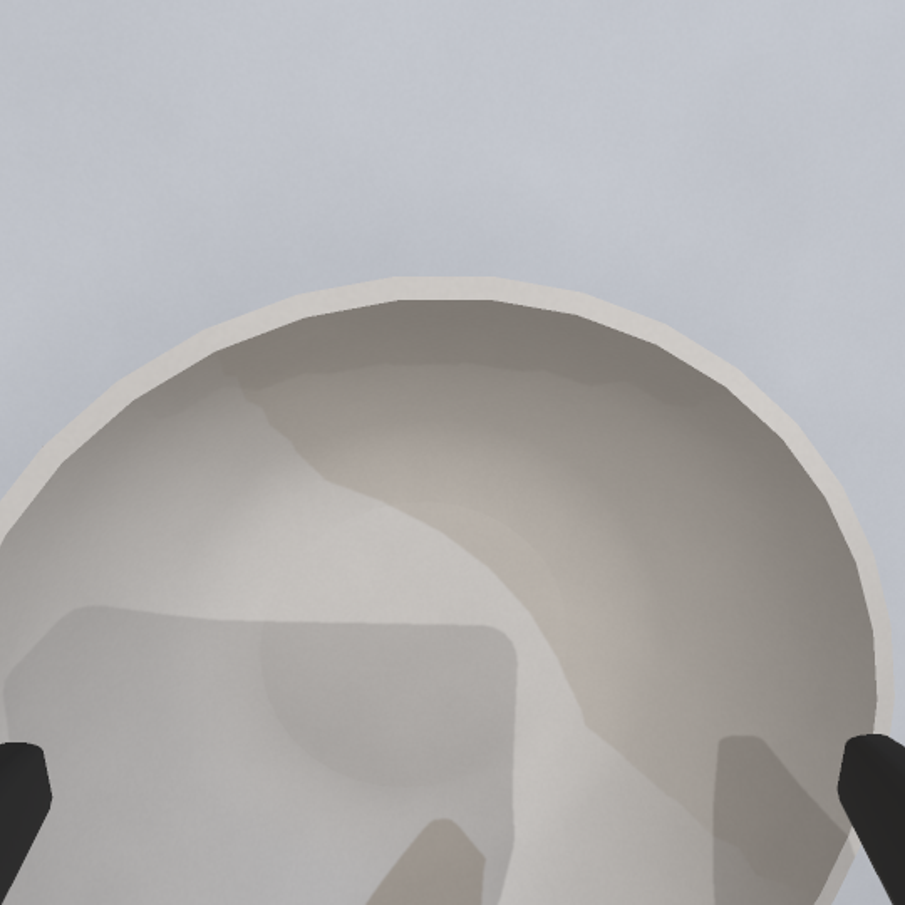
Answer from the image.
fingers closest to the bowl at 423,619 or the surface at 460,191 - The bowl.
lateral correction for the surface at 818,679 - Right.
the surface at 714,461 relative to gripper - Right 4 centimetres / up 3 centimetres / forward 3 centimetres.
